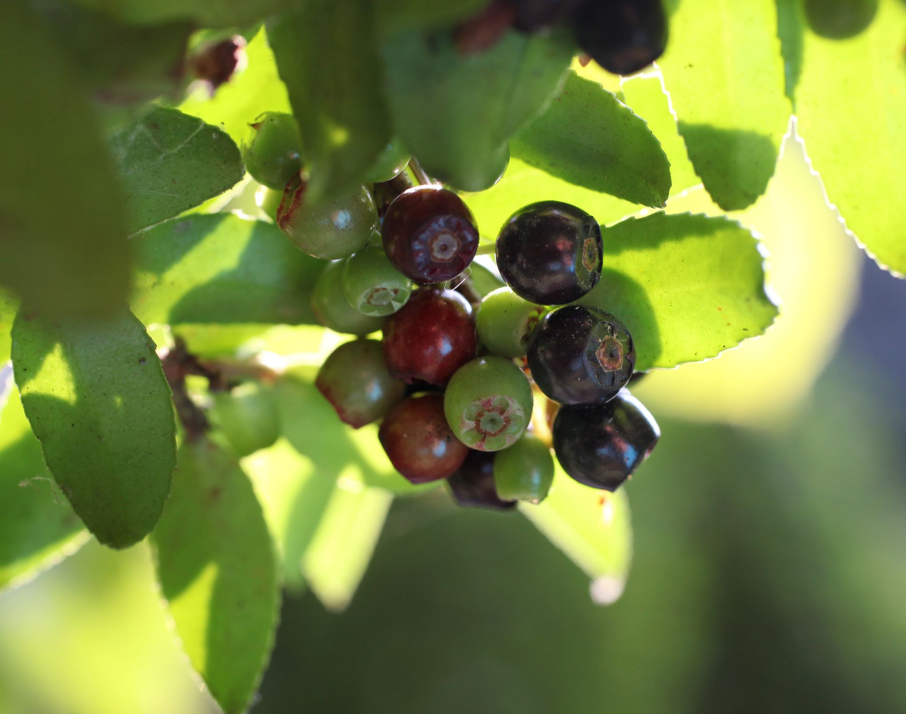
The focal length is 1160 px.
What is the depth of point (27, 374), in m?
0.079
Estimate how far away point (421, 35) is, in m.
0.062
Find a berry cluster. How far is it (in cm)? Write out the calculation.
Position in the image: (458, 340)
Edges: (252, 140), (625, 477)
Apparent span = sqrt((625 - 252)^2 + (477 - 140)^2) = 503 px
Actual span ≈ 3.6 cm
Distance = focal length * actual span / apparent span = 1160 * 3.6 / 503 = 8.3 cm
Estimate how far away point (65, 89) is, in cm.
5.6
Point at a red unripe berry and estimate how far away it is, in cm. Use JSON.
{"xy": [431, 336], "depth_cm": 8.4}
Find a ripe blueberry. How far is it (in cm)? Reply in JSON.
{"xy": [604, 440], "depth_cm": 8.3}
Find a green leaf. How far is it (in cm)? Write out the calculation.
Position in the image: (100, 418)
Edges: (65, 323), (141, 538)
Apparent span = sqrt((141 - 65)^2 + (538 - 323)^2) = 228 px
Actual span ≈ 1.6 cm
Distance = focal length * actual span / apparent span = 1160 * 1.6 / 228 = 8.1 cm
